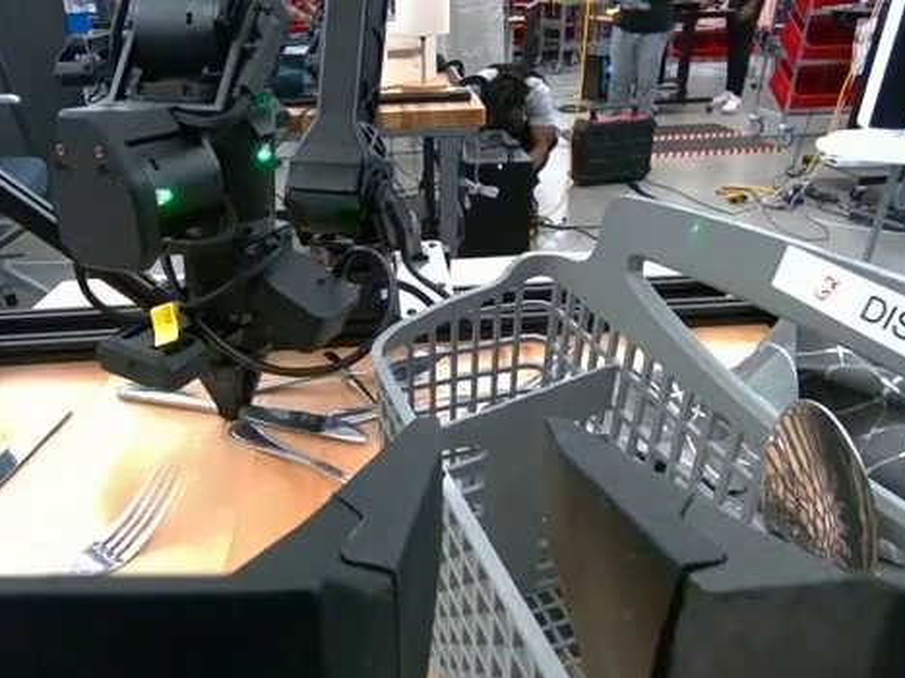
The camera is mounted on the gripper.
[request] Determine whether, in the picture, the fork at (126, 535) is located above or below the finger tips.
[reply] below
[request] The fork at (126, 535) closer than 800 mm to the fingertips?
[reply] yes
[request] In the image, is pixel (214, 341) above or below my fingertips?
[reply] above
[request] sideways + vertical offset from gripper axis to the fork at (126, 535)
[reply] left 189 mm / down 177 mm
